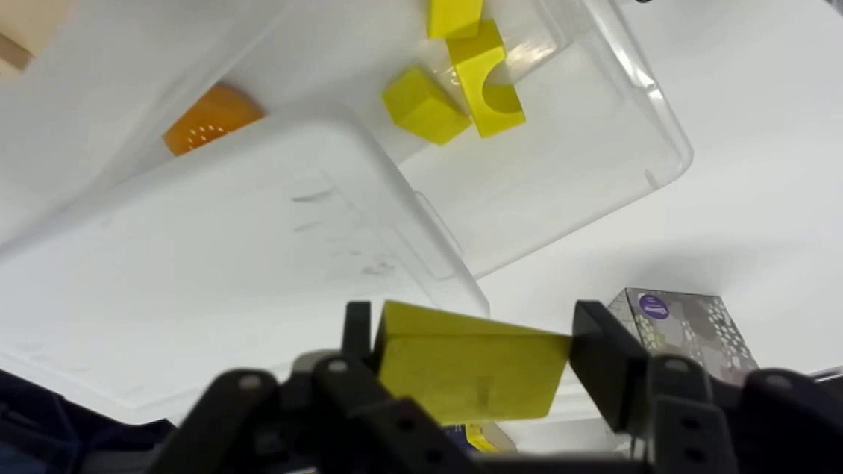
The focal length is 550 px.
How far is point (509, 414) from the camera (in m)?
0.17
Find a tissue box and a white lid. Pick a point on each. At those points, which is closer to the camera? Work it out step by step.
Tissue box: pixel (686, 333), depth ≈ 53.8 cm
White lid: pixel (187, 275), depth ≈ 31.0 cm
Depths: 31.0 < 53.8
Closer: white lid
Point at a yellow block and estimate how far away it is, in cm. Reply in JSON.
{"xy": [470, 377], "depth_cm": 16.2}
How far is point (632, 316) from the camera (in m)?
0.55
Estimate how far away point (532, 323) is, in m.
0.61
